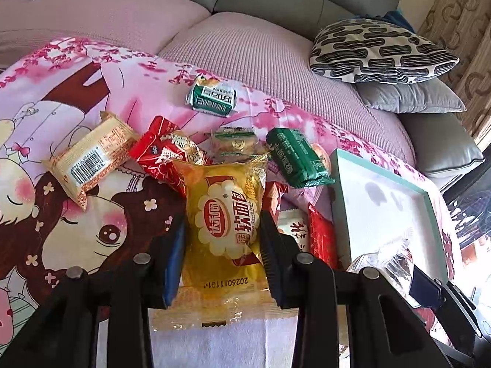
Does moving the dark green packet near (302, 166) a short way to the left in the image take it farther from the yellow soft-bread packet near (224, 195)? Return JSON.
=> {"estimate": "no"}
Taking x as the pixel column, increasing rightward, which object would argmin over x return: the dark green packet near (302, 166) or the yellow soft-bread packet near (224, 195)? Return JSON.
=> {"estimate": "the yellow soft-bread packet"}
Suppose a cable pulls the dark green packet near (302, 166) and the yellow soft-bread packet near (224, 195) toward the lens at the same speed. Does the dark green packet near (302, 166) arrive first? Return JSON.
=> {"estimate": "no"}
